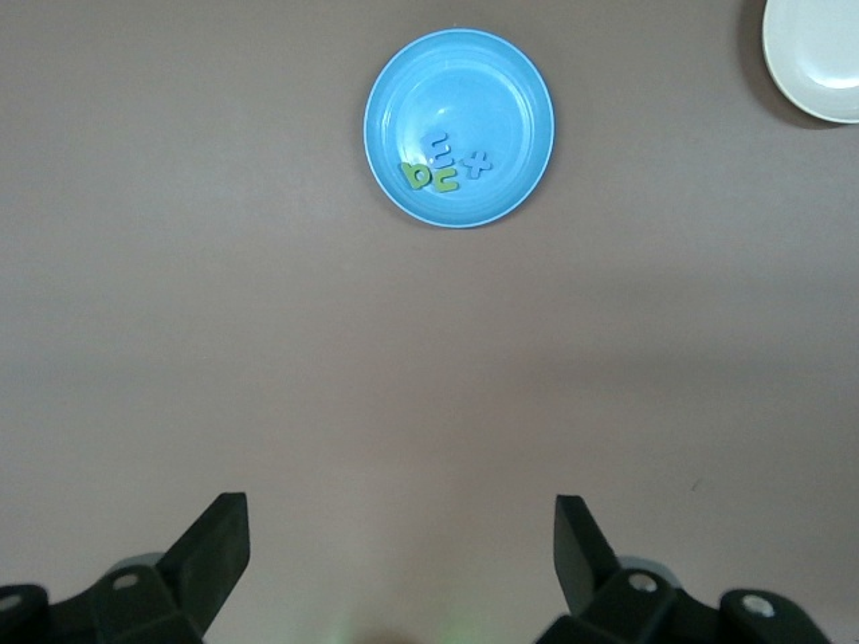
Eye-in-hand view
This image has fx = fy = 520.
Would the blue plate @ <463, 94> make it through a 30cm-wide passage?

Yep.

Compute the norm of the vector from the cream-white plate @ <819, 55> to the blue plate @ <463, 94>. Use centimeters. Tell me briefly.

My estimate is 36.6cm.

